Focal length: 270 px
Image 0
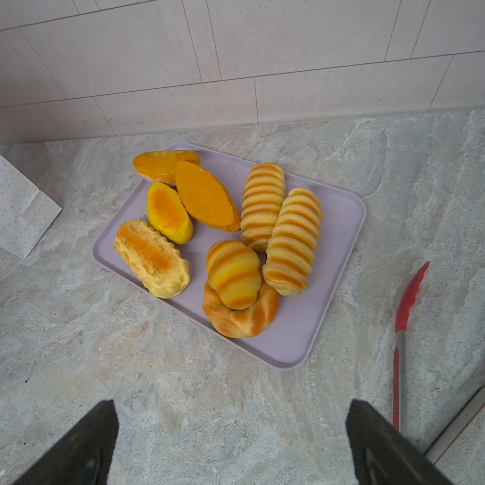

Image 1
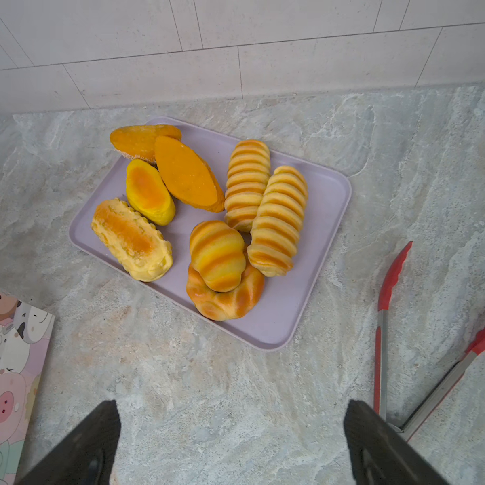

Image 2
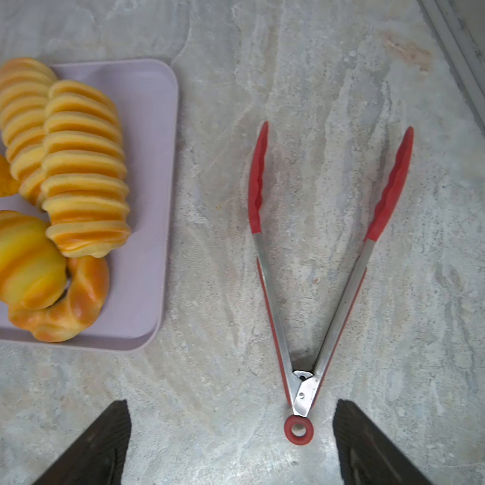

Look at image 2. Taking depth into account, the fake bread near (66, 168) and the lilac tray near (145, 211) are 7.2 cm apart.
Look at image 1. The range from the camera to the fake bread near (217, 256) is 31.8 cm.
